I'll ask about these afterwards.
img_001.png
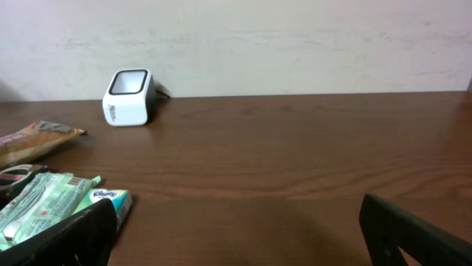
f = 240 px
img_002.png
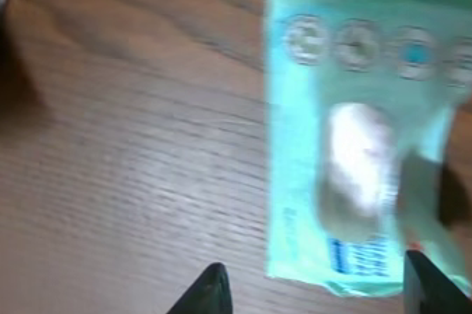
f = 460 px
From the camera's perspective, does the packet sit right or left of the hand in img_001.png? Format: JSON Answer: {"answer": "left"}
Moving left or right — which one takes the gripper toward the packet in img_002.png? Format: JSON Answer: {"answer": "right"}
